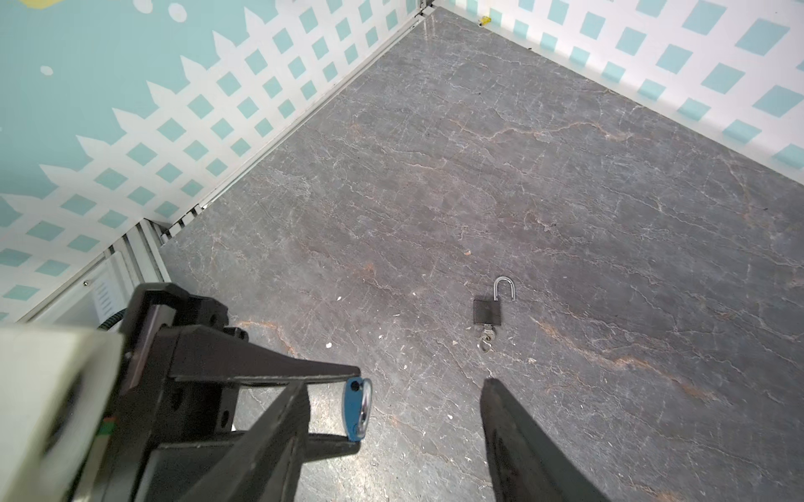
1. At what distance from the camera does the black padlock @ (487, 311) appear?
0.345 meters
